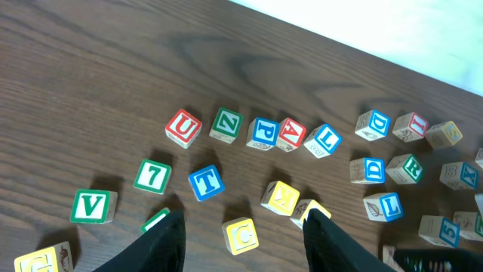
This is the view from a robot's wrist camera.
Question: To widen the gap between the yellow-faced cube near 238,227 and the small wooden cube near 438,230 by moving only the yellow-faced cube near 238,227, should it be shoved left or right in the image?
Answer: left

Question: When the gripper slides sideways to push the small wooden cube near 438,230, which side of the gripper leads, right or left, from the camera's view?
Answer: right

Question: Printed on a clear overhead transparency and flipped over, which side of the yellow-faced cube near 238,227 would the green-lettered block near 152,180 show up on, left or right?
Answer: right

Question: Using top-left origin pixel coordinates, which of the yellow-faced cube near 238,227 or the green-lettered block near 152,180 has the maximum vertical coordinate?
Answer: the yellow-faced cube

